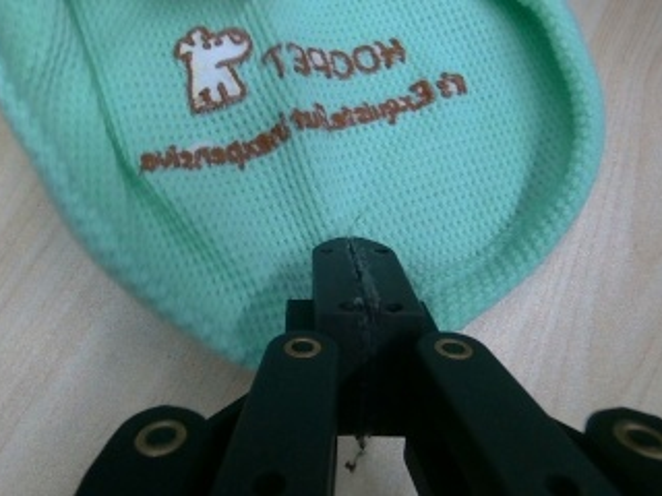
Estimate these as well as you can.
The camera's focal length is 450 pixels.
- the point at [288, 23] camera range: 10.8 centimetres.
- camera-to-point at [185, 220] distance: 9.3 centimetres.
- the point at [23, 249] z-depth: 10.6 centimetres.
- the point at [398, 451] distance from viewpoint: 9.0 centimetres.
